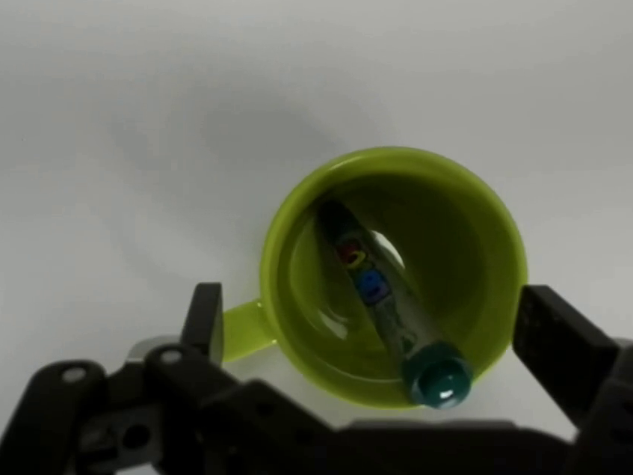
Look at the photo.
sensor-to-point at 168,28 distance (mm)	282
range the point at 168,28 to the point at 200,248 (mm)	117
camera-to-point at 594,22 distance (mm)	283
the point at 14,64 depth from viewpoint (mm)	281
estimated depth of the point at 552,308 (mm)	146
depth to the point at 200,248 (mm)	277
